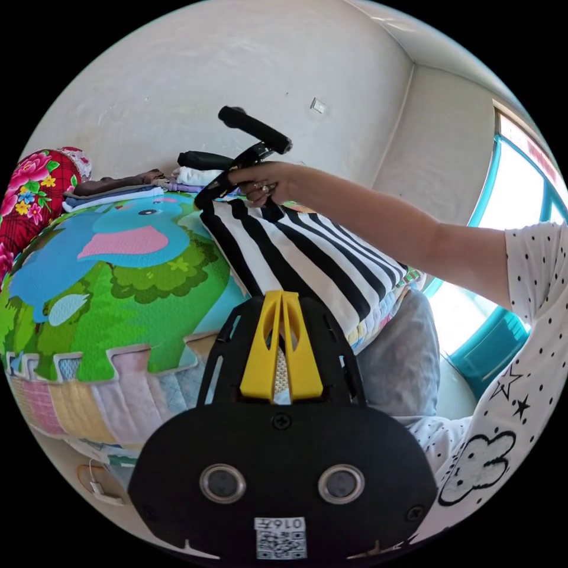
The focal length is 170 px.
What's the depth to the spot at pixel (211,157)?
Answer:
62.9 centimeters
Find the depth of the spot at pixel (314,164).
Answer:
121.1 centimeters
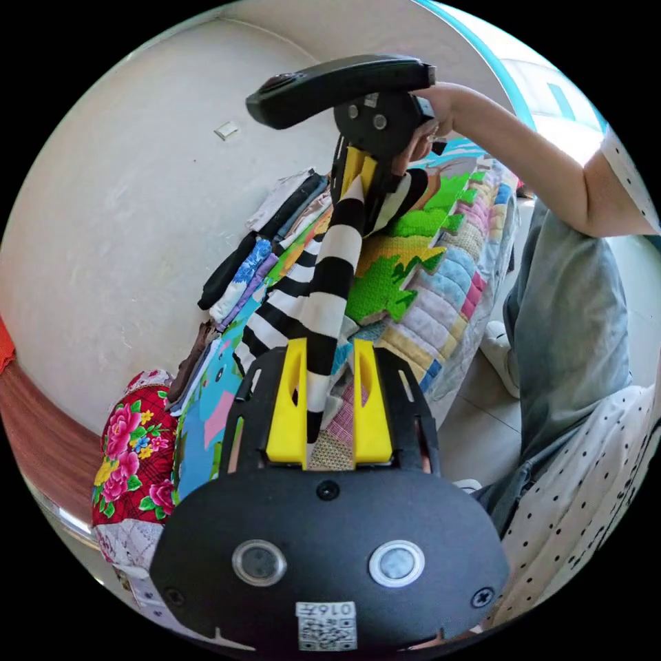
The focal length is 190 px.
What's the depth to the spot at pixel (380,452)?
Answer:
6.1 centimeters
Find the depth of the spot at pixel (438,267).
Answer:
26.7 centimeters
